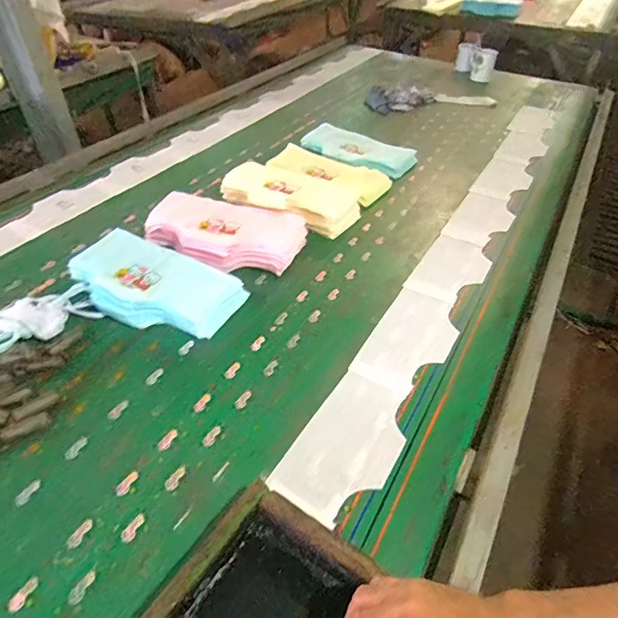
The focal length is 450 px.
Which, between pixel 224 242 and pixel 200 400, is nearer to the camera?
pixel 200 400

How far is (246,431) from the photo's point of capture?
0.673 metres

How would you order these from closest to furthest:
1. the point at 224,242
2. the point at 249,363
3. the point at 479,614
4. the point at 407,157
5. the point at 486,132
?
the point at 479,614, the point at 249,363, the point at 224,242, the point at 407,157, the point at 486,132

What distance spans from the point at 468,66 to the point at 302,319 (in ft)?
6.185

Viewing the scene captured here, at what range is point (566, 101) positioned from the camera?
1863 millimetres

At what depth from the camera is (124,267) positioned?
0.876m

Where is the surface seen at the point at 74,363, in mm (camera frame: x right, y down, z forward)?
(-390, 90, 754)

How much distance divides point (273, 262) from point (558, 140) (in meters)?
1.198

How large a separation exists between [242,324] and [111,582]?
44.2cm

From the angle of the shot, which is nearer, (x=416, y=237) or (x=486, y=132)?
(x=416, y=237)

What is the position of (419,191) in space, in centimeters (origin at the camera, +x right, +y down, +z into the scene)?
(31.0, -33.0, 127.4)

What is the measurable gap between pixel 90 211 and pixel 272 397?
0.787 m

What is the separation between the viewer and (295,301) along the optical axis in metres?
0.894

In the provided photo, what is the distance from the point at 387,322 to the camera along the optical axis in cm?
86.4

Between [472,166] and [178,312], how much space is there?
1.044 meters

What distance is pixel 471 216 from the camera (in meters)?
1.175

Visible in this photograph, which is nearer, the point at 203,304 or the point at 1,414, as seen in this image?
the point at 1,414

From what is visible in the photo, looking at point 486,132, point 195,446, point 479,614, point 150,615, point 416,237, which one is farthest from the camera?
point 486,132

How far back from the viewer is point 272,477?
1.986 feet

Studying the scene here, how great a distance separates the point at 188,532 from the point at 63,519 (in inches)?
6.47

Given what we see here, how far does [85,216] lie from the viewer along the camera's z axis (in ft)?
3.804

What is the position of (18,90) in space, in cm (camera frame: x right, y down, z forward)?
(-108.1, -81.3, 168.2)

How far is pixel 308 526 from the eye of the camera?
534mm
